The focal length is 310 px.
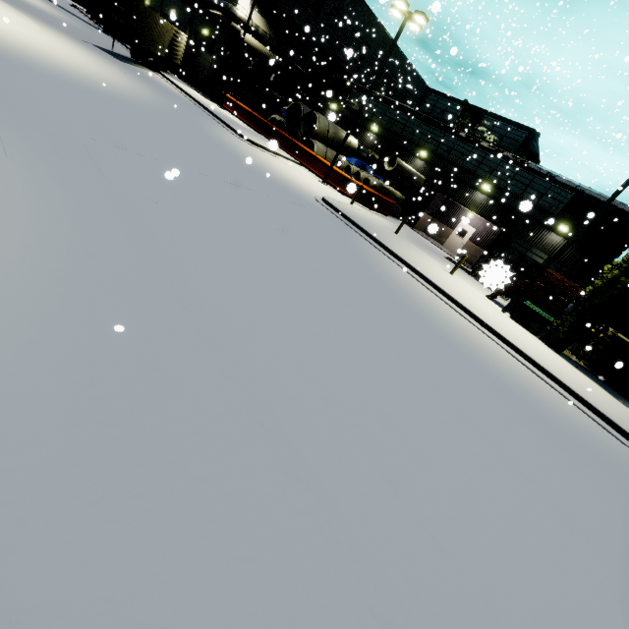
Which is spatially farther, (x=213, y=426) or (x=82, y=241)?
(x=82, y=241)

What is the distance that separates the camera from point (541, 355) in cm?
1169

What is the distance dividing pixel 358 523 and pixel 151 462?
1.97 meters

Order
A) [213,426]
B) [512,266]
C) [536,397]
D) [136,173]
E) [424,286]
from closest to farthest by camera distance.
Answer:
[213,426]
[136,173]
[536,397]
[424,286]
[512,266]

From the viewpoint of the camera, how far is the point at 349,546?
2.79 m

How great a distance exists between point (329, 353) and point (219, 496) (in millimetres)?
2886

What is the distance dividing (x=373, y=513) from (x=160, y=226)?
5620 millimetres

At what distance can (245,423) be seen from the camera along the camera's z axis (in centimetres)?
330

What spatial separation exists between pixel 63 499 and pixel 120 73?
76.3 feet

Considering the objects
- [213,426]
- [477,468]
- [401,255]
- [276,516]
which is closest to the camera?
[276,516]

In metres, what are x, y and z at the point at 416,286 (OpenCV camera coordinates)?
(3.82, -1.05, 11.81)

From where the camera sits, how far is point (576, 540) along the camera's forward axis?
446 centimetres

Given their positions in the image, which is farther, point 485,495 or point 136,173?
point 136,173

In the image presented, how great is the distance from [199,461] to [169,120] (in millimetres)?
15842

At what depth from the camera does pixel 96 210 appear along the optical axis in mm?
5137

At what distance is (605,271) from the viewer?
1248cm

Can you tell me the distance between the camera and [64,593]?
1787 mm

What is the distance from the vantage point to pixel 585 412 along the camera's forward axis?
9477mm

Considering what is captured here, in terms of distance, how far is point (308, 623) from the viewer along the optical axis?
7.30 ft

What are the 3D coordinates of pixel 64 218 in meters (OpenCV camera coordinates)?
(-3.63, -1.39, 4.56)

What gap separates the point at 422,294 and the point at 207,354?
9188mm

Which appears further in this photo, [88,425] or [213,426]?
[213,426]

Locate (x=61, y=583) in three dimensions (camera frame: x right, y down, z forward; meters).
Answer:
(-1.46, 1.55, 1.81)
